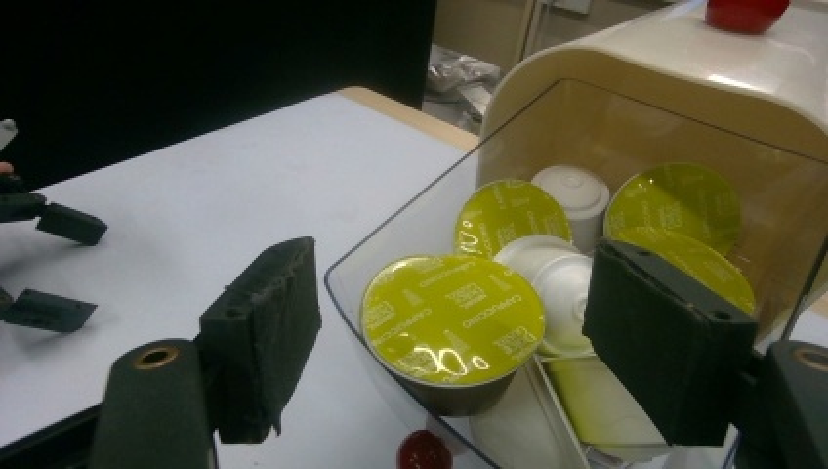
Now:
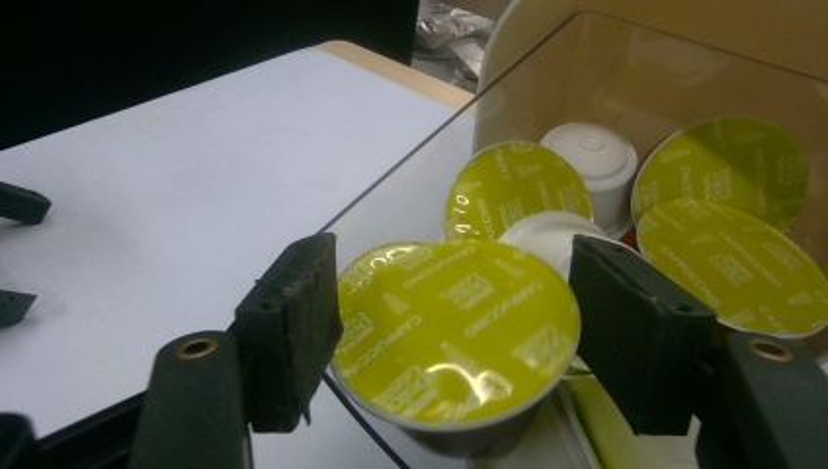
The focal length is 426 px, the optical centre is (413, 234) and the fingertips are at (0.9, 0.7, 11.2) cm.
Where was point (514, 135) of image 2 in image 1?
[510, 174]
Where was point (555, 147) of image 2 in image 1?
[543, 184]
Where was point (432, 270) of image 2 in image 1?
[441, 276]
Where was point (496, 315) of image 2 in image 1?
[486, 315]
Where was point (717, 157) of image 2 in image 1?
[668, 194]
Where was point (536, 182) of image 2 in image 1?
[526, 211]
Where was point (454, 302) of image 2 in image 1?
[456, 302]
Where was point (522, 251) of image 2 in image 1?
[510, 269]
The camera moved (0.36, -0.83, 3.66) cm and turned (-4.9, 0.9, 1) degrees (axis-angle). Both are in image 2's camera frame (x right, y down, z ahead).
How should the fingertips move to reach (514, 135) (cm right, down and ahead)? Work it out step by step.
In image 1: (510, 174)
Lens distortion: small
With the camera's turn undone = (510, 174) rotated by (4.9, -0.9, -1) degrees = (503, 135)
Shift in x = 503 - 514 = -11 px
Pixels from centre = 503 - 413 = 90 px
Depth = (focal length * move right - pixels from centre * move ahead) / shift = (426 * 0.36 - 90 * 3.66) / (-11) = (153.36 - 329.4) / (-11) = -176.04 / (-11) = 16.0 cm
Right of the camera = (x - centre x) * depth / focal length = (514 - 413) * 16.0 / 426 = 3.8 cm
Down from the camera = (y - centre y) * depth / focal length = (135 - 234) * 16.0 / 426 = -3.7 cm
From the fingertips = (right, down, depth) - fingertips = (3.8, -3.7, 16.0) - (0.9, 0.7, 11.2) = (2.9, -4.4, 4.8) cm
Is that point where the fingertips would close? no
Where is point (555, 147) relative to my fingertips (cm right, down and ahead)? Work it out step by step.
In image 1: (543, 184)
Lens distortion: small
With the camera's turn undone = (543, 184) rotated by (4.9, -0.9, -1) degrees = (536, 145)
Shift in x = 536 - 555 = -19 px
Pixels from centre = 536 - 413 = 123 px
Depth = (focal length * move right - pixels from centre * move ahead) / shift = (426 * 0.36 - 123 * 3.66) / (-19) = (153.36 - 450.18) / (-19) = -296.82 / (-19) = 15.6 cm
Right of the camera = (x - centre x) * depth / focal length = (555 - 413) * 15.6 / 426 = 5.2 cm
Down from the camera = (y - centre y) * depth / focal length = (147 - 234) * 15.6 / 426 = -3.2 cm
From the fingertips = (right, down, depth) - fingertips = (5.2, -3.2, 15.6) - (0.9, 0.7, 11.2) = (4.3, -3.9, 4.4) cm
Is that point where the fingertips would close? no
